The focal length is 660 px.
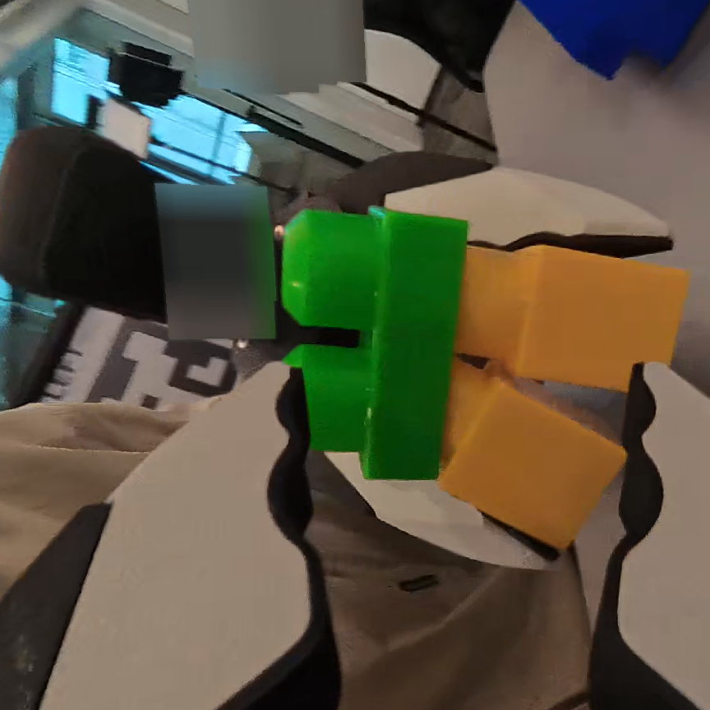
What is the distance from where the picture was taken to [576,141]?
16.85 inches

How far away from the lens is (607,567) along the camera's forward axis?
0.249m

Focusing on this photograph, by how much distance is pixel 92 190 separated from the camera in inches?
7.79

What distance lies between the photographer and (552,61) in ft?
1.724

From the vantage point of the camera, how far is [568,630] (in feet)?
1.347

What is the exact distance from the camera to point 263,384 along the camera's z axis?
119mm

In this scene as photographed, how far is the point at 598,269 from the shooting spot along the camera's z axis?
150 millimetres

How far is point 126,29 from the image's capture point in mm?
5167

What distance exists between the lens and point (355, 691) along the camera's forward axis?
37.5cm
